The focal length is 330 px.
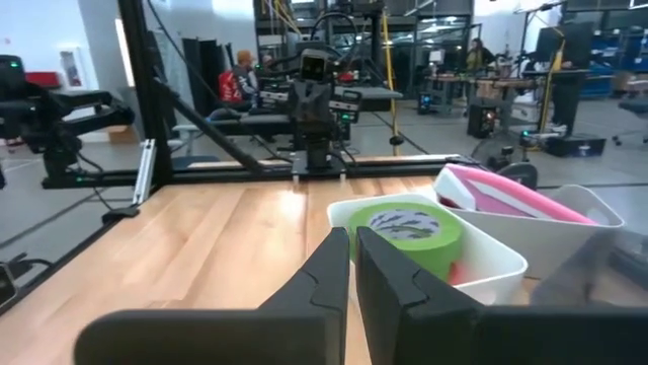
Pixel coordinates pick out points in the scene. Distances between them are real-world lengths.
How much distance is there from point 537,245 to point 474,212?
0.079m

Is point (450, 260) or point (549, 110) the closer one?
point (450, 260)

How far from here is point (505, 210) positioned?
1.299 ft

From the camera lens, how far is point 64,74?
3.920m

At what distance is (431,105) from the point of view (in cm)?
487.2

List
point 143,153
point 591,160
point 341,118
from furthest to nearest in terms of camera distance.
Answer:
point 591,160 → point 143,153 → point 341,118

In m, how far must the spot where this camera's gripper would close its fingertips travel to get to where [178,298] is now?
0.339

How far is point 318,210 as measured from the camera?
600 mm

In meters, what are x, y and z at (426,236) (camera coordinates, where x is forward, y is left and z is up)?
(0.335, -0.108, -0.054)

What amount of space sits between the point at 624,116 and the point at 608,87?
462 mm

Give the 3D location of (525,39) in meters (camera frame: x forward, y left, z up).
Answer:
(3.946, -2.484, 1.762)

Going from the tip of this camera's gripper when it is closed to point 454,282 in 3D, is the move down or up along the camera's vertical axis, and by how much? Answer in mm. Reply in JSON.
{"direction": "down", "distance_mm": 88}

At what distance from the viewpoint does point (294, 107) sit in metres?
0.560

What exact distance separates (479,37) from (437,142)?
1.472 meters

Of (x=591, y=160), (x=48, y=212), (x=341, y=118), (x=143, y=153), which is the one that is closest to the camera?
(x=341, y=118)

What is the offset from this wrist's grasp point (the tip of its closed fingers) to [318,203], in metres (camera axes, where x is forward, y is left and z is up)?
(0.522, 0.017, -0.018)

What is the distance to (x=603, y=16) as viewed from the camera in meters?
4.173

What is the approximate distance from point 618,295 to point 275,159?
74.9 centimetres

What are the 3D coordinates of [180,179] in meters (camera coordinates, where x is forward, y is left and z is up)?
(0.768, 0.331, 0.010)

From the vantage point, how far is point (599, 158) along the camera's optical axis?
376.6 cm

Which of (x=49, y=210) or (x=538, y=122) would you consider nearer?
(x=49, y=210)

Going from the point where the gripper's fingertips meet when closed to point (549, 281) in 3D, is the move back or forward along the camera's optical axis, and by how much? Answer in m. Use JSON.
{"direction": "forward", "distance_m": 0.150}

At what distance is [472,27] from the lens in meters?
4.279

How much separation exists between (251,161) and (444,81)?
177.66 inches

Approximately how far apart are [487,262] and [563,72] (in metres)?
4.241

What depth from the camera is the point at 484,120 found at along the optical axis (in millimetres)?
4379

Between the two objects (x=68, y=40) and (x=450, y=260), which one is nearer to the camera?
(x=450, y=260)
